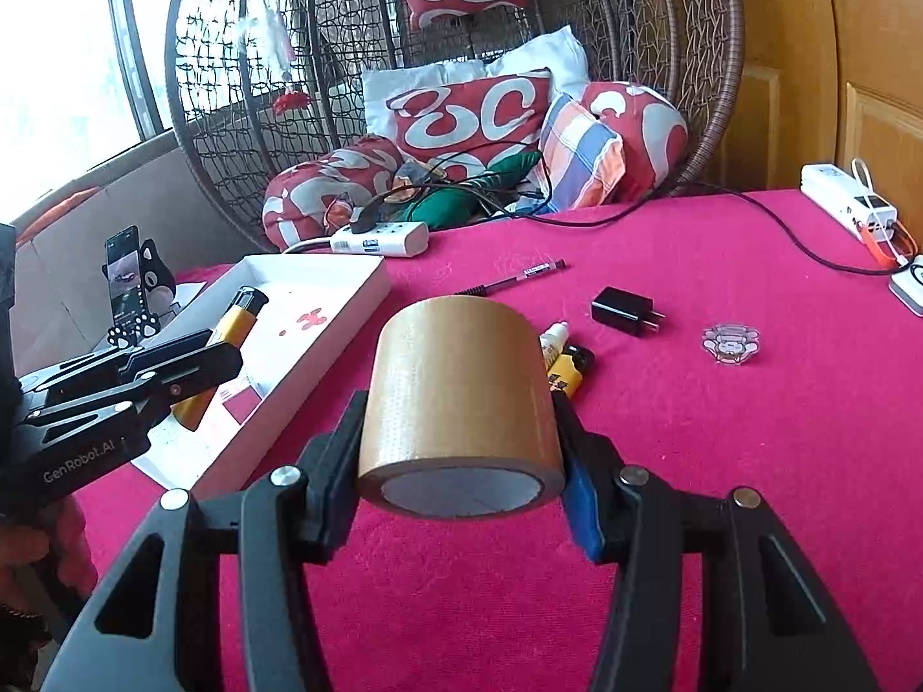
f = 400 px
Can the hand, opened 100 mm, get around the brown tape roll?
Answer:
Yes.
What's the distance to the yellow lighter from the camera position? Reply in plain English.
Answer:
Depth: 170 mm.
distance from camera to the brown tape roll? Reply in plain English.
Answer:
Depth: 83 mm.
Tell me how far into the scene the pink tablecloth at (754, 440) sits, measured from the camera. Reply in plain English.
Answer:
It's roughly 182 mm from the lens.
